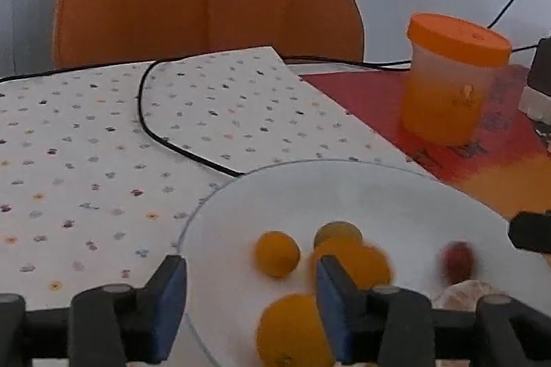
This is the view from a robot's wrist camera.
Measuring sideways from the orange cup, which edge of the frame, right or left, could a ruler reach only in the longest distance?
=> left
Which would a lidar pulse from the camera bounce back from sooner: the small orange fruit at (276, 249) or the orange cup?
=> the small orange fruit
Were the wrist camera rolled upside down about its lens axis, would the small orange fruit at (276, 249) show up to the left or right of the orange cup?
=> right
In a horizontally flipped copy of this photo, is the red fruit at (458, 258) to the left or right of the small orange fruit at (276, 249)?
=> left
